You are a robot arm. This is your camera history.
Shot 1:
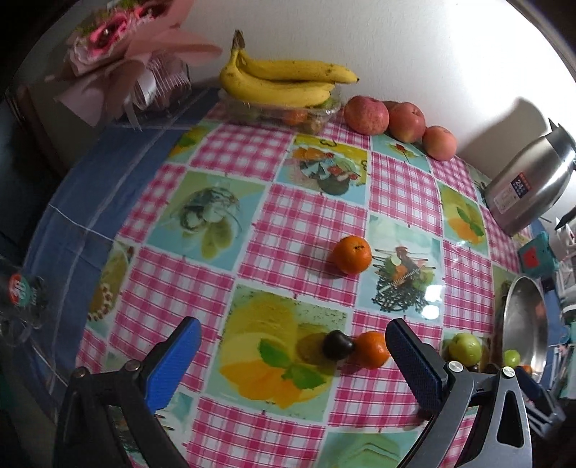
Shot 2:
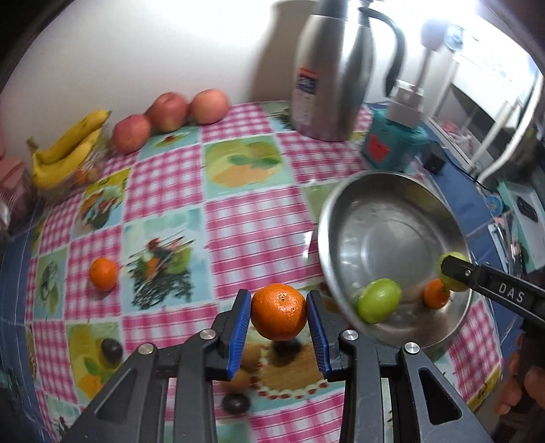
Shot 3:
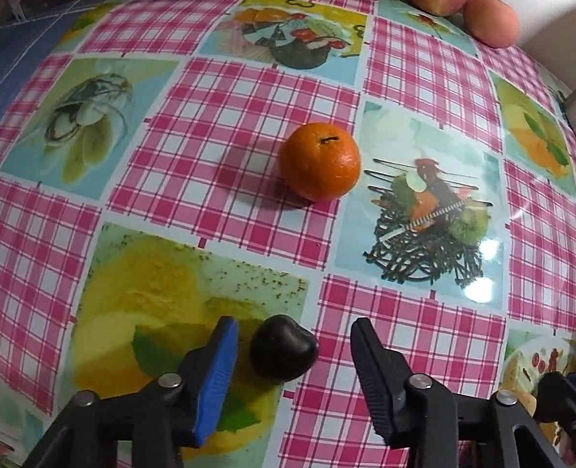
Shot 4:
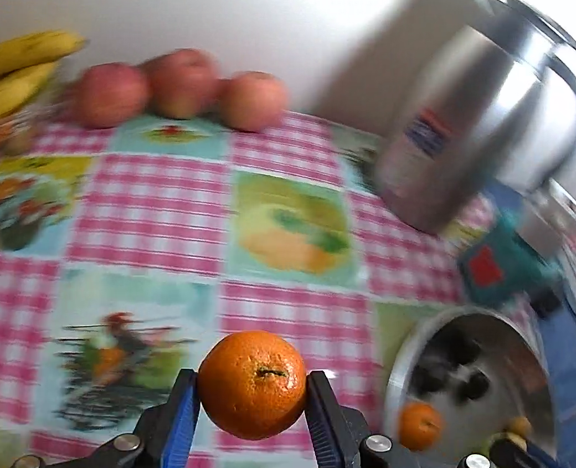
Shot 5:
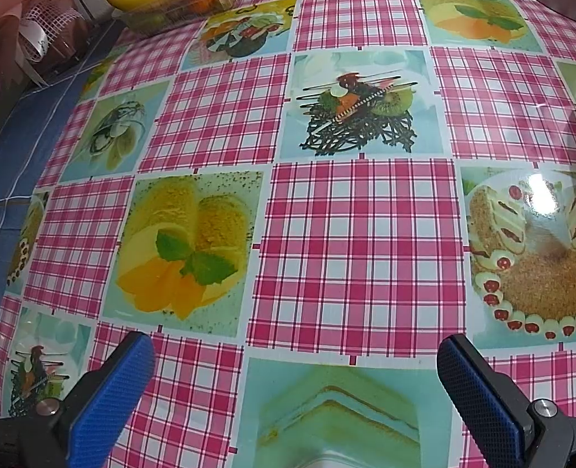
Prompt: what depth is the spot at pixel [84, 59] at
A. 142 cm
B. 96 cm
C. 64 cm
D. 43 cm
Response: D

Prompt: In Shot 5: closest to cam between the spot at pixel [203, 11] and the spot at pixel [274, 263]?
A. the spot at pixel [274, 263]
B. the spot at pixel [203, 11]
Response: A

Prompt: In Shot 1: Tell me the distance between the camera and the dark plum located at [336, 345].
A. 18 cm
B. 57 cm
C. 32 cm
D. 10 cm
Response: A

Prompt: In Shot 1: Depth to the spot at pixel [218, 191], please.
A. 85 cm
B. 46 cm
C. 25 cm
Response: C

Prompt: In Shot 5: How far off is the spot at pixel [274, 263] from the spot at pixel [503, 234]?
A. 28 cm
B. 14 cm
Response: B

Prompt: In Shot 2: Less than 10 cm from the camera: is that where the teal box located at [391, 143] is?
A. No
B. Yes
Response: A

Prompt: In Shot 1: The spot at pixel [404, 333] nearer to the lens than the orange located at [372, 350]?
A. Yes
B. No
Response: A

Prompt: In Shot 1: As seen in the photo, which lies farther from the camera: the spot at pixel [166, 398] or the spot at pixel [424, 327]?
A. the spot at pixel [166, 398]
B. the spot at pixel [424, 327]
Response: B

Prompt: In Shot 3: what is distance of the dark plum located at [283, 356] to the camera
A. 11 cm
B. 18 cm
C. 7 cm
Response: A

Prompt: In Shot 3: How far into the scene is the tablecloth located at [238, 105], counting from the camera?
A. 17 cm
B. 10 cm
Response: A

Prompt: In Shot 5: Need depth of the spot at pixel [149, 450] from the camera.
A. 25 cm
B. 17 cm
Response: B

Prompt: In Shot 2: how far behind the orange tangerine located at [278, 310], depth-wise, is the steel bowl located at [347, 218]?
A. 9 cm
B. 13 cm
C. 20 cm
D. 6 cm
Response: B

